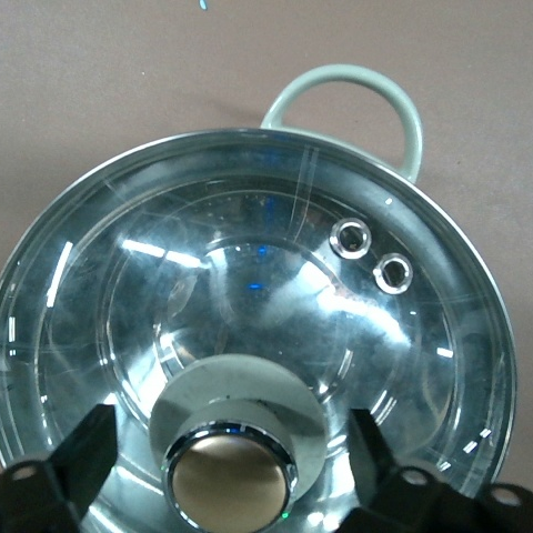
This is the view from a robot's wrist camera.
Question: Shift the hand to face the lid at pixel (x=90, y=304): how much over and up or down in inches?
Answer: 2.9 left, then 1.6 up

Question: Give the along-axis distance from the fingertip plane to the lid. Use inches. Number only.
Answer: 2.1

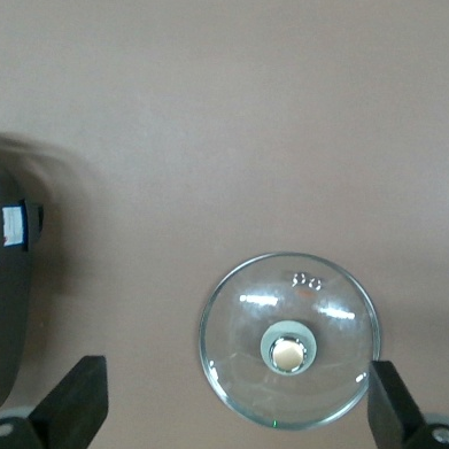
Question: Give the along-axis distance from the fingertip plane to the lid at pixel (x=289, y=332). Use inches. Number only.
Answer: 15.0

